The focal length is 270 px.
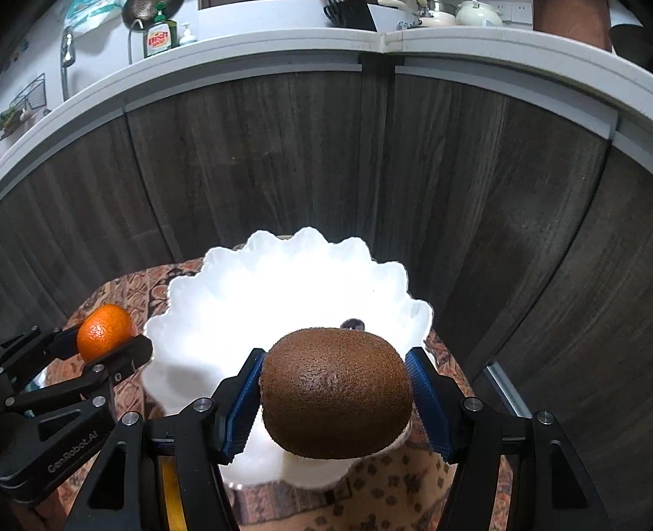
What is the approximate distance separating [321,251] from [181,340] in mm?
196

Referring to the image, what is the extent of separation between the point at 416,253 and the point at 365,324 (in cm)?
21.2

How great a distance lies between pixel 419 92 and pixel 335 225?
327 millimetres

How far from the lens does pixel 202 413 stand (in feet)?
0.213

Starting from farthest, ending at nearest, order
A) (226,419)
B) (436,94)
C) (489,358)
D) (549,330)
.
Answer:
(489,358)
(436,94)
(549,330)
(226,419)

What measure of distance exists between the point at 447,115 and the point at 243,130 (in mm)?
308

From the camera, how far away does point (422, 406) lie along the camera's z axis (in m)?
0.084

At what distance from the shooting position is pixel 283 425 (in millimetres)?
81

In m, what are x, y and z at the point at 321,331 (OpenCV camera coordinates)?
(-0.002, 0.026, 0.100)

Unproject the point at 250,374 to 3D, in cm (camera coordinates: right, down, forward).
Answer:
(-2.9, 4.1, 9.2)

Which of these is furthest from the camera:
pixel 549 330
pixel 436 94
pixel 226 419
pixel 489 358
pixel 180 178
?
pixel 180 178

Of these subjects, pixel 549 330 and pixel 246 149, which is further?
pixel 246 149

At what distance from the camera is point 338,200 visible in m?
0.530

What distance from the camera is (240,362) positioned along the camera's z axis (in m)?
0.267

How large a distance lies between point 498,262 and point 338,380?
27.5cm

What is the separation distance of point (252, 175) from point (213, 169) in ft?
0.236

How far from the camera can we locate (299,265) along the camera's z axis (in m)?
0.331

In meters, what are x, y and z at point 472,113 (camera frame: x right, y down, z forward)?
(0.167, -0.180, 0.238)

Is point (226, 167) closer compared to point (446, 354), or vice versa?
point (446, 354)

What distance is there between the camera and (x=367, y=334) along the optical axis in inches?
4.05

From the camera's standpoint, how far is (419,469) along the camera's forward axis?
0.546 feet

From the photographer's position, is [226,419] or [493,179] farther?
[493,179]

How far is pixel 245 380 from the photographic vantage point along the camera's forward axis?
0.286ft
